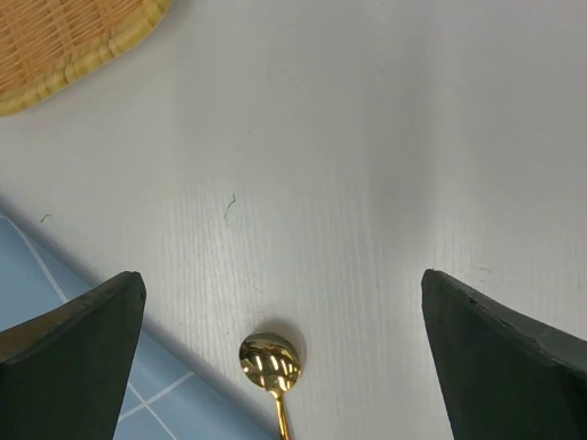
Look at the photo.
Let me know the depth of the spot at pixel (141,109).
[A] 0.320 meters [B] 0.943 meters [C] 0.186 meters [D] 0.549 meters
[A] 0.320 meters
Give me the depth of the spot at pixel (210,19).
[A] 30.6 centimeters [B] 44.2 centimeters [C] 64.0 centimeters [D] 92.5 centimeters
[A] 30.6 centimeters
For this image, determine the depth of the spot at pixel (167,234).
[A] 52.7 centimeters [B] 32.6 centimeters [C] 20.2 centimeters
[B] 32.6 centimeters
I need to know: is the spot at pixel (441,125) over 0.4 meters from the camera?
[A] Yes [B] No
[B] No
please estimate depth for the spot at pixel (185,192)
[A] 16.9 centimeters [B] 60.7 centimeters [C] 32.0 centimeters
[C] 32.0 centimeters
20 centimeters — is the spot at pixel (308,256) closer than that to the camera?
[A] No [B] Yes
[A] No
